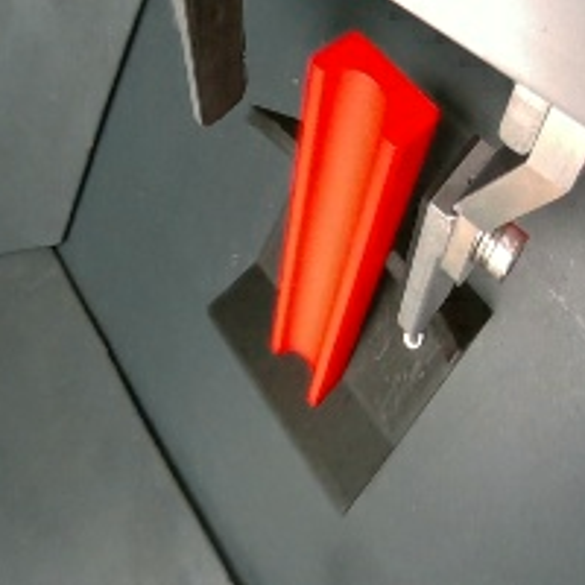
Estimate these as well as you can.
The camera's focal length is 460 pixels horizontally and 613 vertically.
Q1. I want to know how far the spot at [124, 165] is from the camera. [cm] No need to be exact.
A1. Around 36 centimeters.

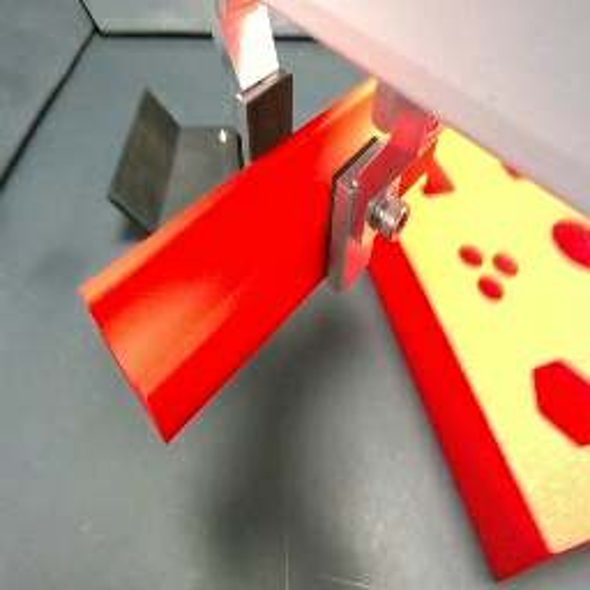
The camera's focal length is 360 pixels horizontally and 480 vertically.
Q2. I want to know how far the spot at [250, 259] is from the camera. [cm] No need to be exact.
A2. Around 12 centimeters.

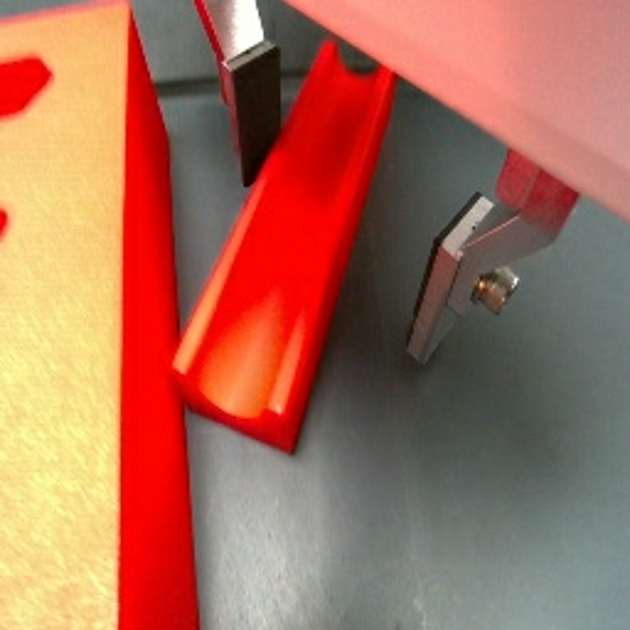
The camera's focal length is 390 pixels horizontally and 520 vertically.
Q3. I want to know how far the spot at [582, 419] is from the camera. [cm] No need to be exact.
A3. Around 13 centimeters.

